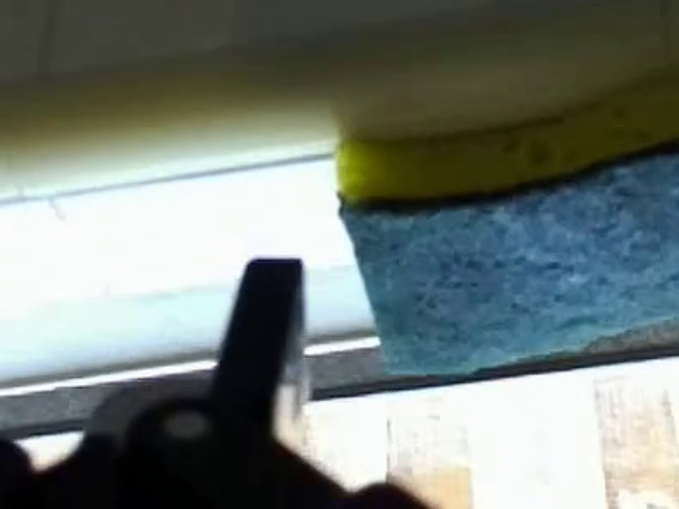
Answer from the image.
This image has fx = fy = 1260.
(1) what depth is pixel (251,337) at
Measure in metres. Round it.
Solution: ~0.14 m
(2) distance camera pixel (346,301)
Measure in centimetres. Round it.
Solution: ~40 cm
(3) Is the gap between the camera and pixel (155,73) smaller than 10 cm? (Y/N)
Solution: N
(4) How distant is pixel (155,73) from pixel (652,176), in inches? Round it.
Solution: ~4 in
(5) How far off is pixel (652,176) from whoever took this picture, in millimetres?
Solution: ~263 mm
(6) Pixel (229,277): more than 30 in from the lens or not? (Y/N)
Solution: N
